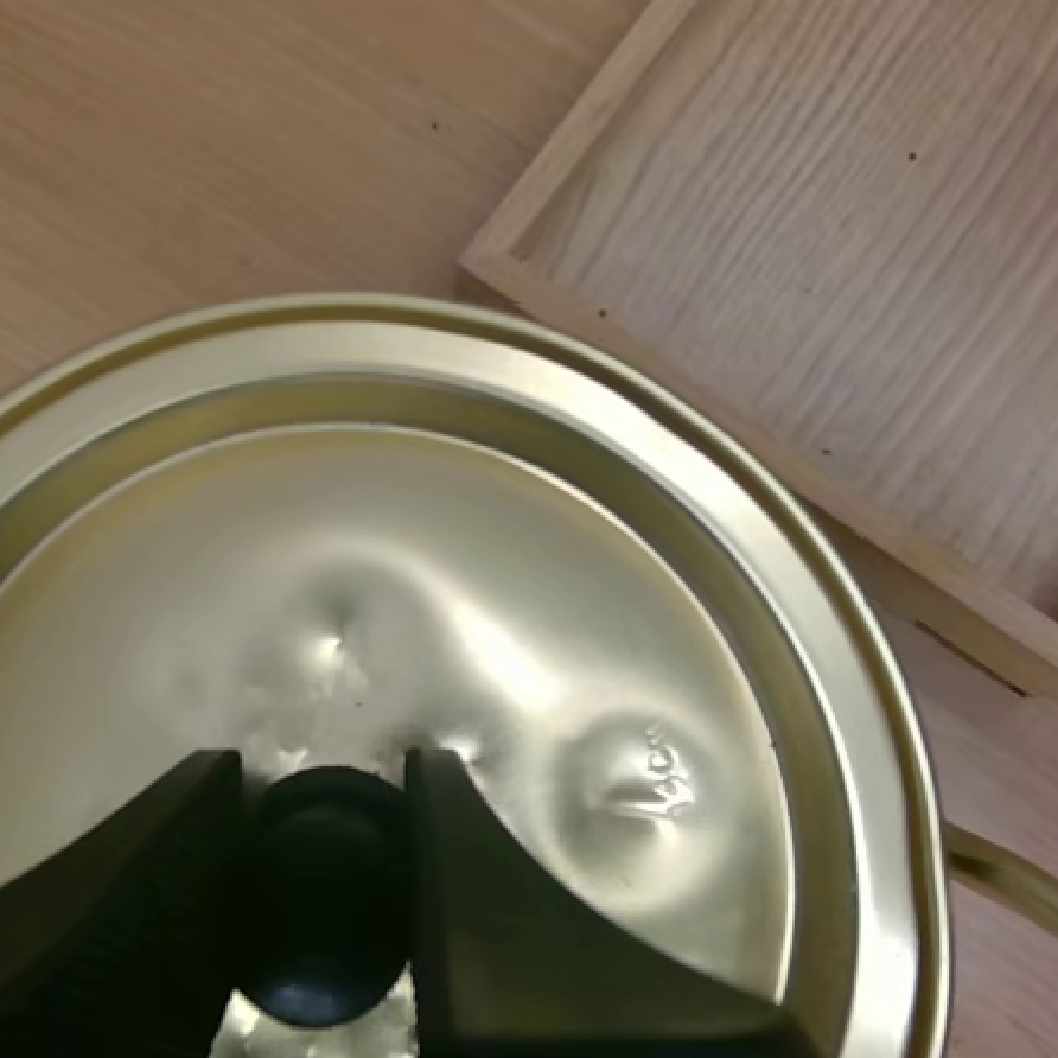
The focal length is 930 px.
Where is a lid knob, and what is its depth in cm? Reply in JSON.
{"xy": [326, 923], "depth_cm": 11.2}
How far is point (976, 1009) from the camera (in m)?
0.202
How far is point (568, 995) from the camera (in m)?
0.063
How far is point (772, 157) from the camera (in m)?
0.215
